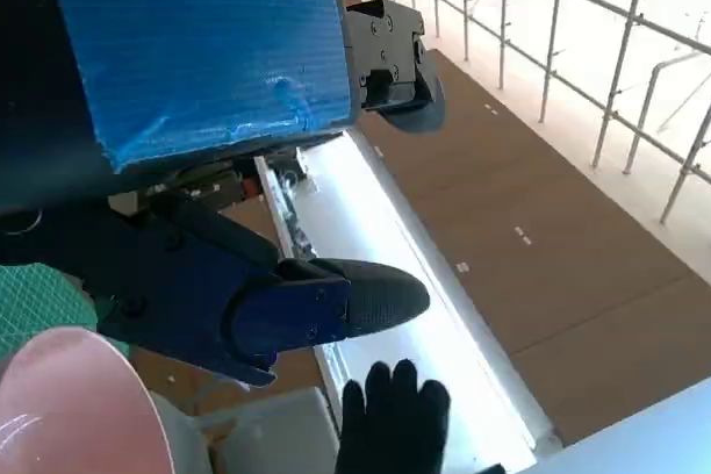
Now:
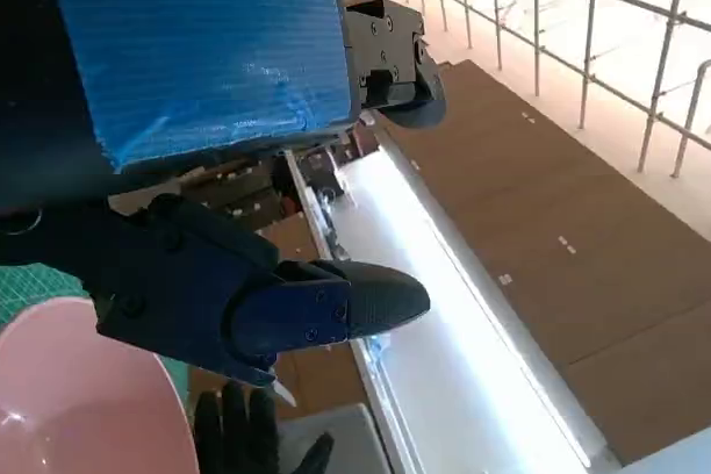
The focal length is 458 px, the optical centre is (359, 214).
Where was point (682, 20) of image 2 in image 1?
[639, 22]
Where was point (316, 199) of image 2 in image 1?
[277, 182]
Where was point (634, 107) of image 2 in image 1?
[592, 104]
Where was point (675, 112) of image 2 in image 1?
[629, 111]
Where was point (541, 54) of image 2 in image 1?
[507, 47]
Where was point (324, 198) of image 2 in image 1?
[286, 181]
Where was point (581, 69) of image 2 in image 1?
[544, 64]
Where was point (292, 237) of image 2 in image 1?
[251, 220]
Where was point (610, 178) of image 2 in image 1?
[566, 172]
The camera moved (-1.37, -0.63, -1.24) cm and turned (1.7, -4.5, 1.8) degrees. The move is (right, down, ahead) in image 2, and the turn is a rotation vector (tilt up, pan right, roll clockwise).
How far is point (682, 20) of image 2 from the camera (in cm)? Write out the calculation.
In image 1: (639, 22)
Lens distortion: small
Corrected for the turn = (639, 22) rotated by (-1.7, 4.5, -1.8) degrees = (681, 19)
Disparity in x = 681 - 682 = -1 px, too small to triangulate
Estimated depth: about 237.2 cm
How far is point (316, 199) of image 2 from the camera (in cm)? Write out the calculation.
In image 1: (277, 182)
Lens distortion: small
Corrected for the turn = (277, 182) rotated by (-1.7, 4.5, -1.8) degrees = (313, 198)
Disparity in x = 313 - 316 = -3 px, too small to triangulate
Estimated depth: about 292.7 cm
